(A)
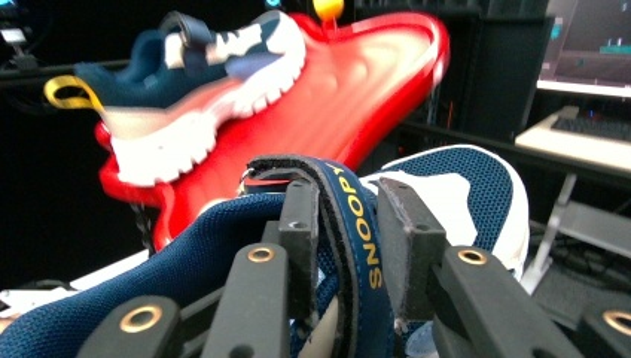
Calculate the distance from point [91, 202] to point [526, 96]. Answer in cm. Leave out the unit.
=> 161.4
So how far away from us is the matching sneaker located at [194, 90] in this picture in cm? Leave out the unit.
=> 27.7
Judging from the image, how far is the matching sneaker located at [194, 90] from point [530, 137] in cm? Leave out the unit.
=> 116.5
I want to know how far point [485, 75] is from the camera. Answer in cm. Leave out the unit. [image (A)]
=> 153.4
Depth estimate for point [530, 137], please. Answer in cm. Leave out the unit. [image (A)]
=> 108.8
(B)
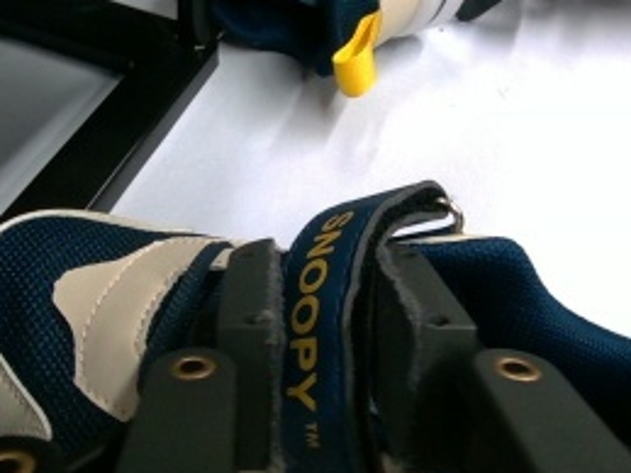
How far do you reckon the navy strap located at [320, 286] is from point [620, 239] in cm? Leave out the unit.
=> 20.5
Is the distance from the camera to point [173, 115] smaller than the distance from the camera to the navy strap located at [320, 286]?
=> no
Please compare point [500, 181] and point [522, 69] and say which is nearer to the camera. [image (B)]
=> point [500, 181]
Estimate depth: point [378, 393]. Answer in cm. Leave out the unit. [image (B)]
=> 9.0
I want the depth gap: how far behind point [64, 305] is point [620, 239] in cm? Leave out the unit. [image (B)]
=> 12.9
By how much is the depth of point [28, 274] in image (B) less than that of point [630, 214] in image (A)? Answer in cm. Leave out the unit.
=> 120.7
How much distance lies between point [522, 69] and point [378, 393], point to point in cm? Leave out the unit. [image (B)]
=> 28.1
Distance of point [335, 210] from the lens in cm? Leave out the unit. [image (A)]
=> 9.1
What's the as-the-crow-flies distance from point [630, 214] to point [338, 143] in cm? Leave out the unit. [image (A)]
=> 169.5
